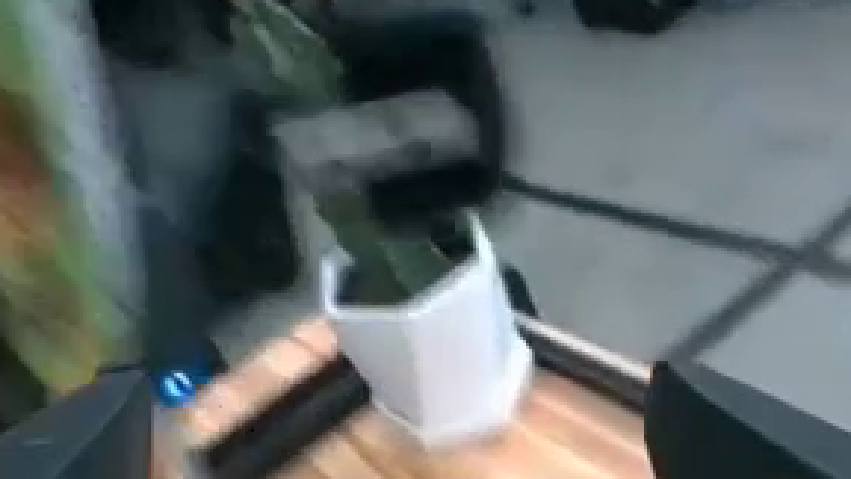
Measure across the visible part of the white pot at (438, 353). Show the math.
Real size ~ 12.3 cm
Edge pixels: (356, 366), (508, 310)
Size in the image = sqrt((508 - 356)**2 + (366 - 310)**2) = 162 px
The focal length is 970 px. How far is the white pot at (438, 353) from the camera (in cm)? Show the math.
Depth = focal length * real size / size in the image = 970 * 12.3 / 162 = 73.6 cm
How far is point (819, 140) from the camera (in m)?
2.509
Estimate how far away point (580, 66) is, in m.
3.614
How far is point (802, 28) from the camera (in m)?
3.090
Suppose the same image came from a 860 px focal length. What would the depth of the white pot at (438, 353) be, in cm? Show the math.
Depth = focal length * real size / size in the image = 860 * 12.3 / 162 = 65.3 cm
